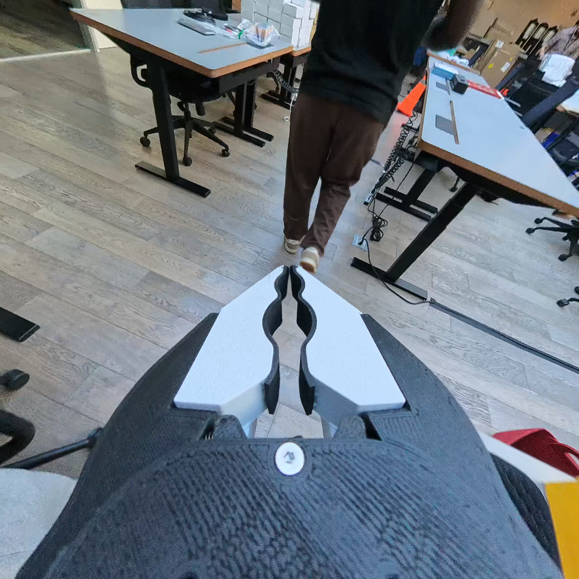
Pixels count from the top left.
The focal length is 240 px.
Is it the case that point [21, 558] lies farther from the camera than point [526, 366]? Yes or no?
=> No
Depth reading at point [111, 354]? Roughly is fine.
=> 104 cm
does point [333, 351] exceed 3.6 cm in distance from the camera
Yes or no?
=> Yes
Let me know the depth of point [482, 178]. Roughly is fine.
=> 106 cm
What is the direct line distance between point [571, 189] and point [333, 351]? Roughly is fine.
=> 169 cm
